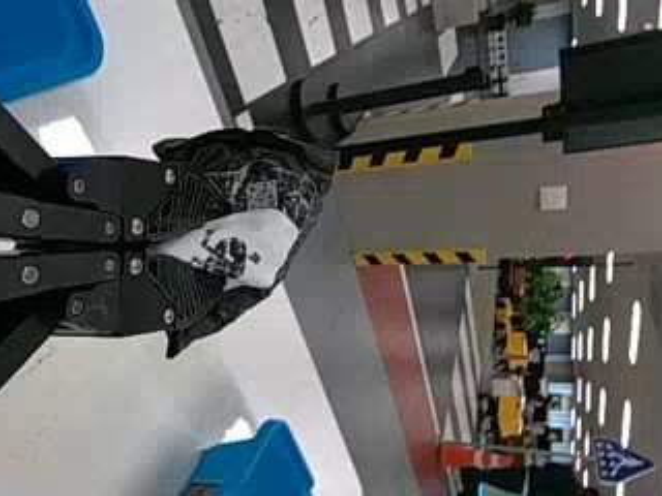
Is it the spot at pixel [371, 114] or the spot at pixel [522, 277] that's farther from the camera?

spot at pixel [522, 277]

Estimate the distance from the camera to the spot at pixel [309, 79]. (Unit: cm) Number only.

236

Compute the depth of the spot at pixel [199, 38] in camera coordinates. (Unit: cm) Number only.

165

Is the camera more than 100 cm away from the spot at pixel [354, 226]? Reply YES or NO.

YES.

Report the depth value at the spot at pixel [509, 255]. (Unit: cm) Number only.

242

Let me know the depth of the spot at pixel [586, 211]. (Unit: cm) Number only.

215

